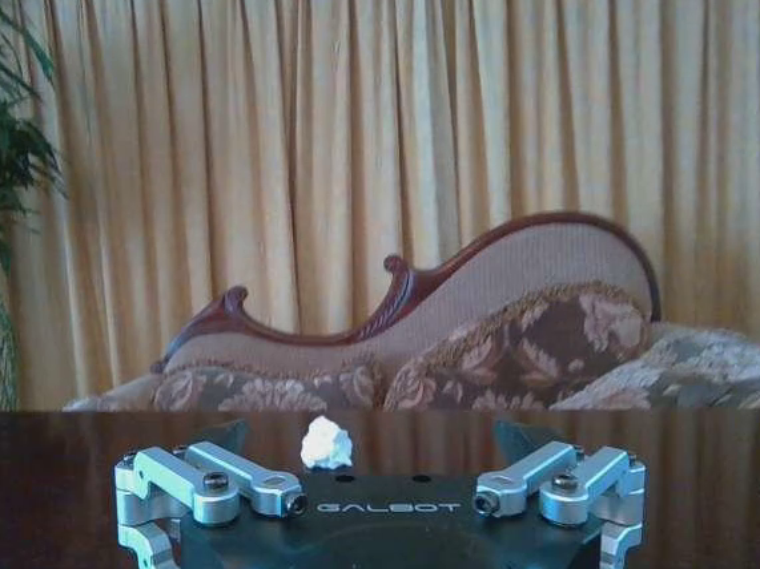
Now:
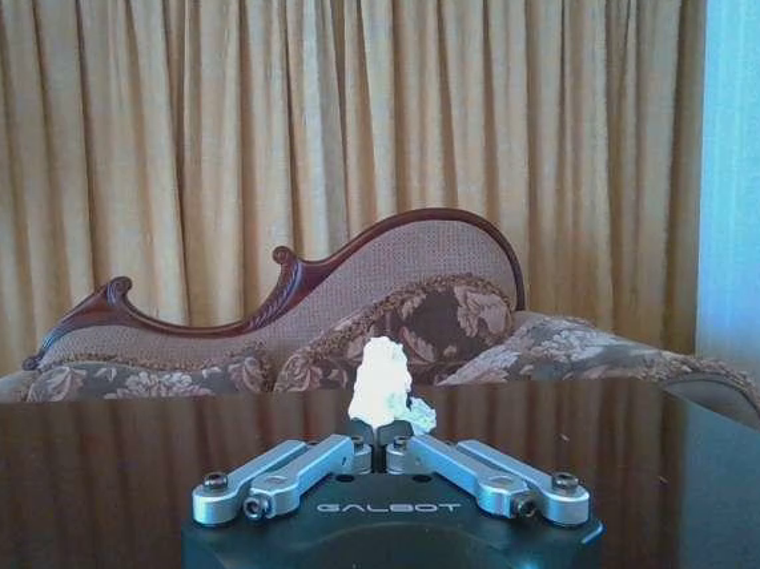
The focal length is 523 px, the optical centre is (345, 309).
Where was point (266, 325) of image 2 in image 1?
[377, 335]
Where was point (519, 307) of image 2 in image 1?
[655, 318]
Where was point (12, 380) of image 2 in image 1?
[142, 383]
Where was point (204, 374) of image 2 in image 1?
[315, 383]
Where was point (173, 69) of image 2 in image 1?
[286, 85]
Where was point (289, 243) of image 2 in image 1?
[399, 252]
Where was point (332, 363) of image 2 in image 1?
[446, 375]
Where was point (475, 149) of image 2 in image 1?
[600, 146]
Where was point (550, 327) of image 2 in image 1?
[697, 341]
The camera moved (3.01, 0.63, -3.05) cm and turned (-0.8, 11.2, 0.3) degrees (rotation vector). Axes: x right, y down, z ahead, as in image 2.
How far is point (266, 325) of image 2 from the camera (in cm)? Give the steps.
Match in image 1: (377, 335)
Lens distortion: small
Corrected for the turn = (377, 335) rotated by (0.8, -11.2, -0.3) degrees = (274, 328)
Disparity in x = 274 - 266 = 8 px, too small to triangulate
Depth ≈ 175.9 cm
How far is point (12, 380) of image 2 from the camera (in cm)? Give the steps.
Match in image 1: (142, 383)
Lens distortion: small
Corrected for the turn = (142, 383) rotated by (0.8, -11.2, -0.3) degrees = (14, 384)
Disparity in y = 384 - 380 = 4 px, too small to triangulate
Depth ≈ 161.3 cm
